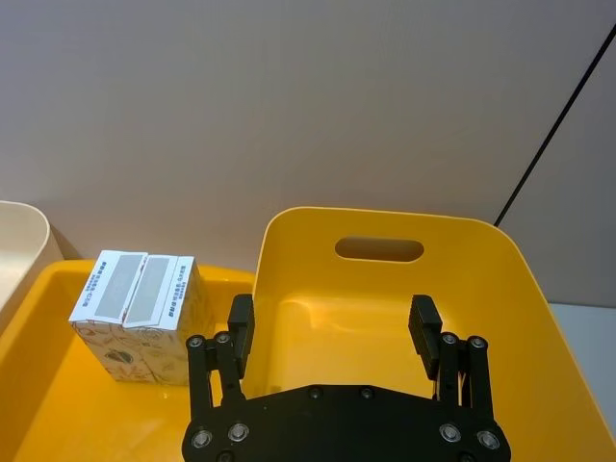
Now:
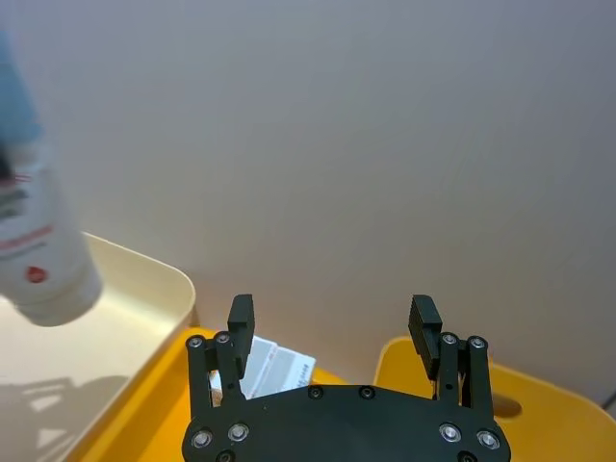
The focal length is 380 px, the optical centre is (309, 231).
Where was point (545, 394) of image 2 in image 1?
[441, 227]
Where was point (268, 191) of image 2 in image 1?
[70, 72]
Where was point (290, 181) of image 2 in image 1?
[90, 51]
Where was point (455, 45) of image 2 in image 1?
out of view
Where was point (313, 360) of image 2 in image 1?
[191, 259]
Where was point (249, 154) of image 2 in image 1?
[18, 22]
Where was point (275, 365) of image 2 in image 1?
[148, 275]
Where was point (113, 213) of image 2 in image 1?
out of view
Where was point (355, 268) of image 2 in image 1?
[214, 145]
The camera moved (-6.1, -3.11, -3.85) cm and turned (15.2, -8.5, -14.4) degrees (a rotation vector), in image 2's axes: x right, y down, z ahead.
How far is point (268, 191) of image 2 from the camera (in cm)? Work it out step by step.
Same point in image 1: (70, 72)
Lens distortion: small
Without the rotation = (70, 72) rotated by (-15.2, 8.5, 14.4) degrees = (185, 148)
Disparity in x = 185 - 268 = -83 px
Pixels from centre = 185 - 309 = -124 px
Depth = (focal length * move right - pixels from centre * move ahead) / disparity = (380 * (-6.1) - (-124) * (-3.85)) / (-83) = (-2318 - 477.4) / (-83) = -2795.4 / (-83) = 33.7 cm
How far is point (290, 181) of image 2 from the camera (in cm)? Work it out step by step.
Same point in image 1: (90, 51)
Lens distortion: small
Without the rotation = (90, 51) rotated by (-15.2, 8.5, 14.4) degrees = (207, 135)
Disparity in x = 207 - 290 = -83 px
Pixels from centre = 207 - 309 = -102 px
Depth = (focal length * move right - pixels from centre * move ahead) / disparity = (380 * (-6.1) - (-102) * (-3.85)) / (-83) = (-2318 - 392.7) / (-83) = -2710.7 / (-83) = 32.7 cm
